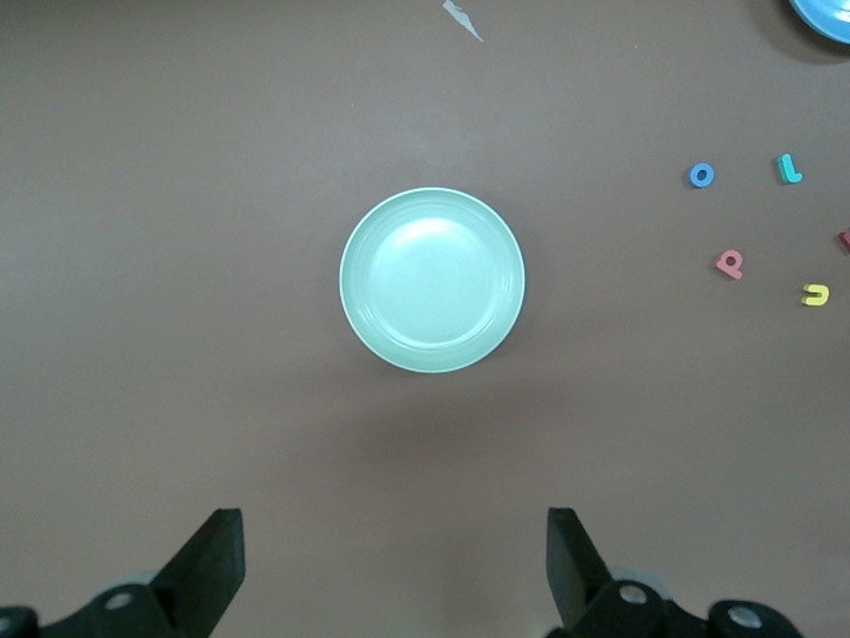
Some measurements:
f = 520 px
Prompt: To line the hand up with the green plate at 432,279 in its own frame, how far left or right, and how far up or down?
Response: It's 1.3 centimeters to the right and 7.6 centimeters up.

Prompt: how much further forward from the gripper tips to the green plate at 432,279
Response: Still 41.4 centimeters.

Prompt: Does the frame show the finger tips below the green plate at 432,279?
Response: Yes.

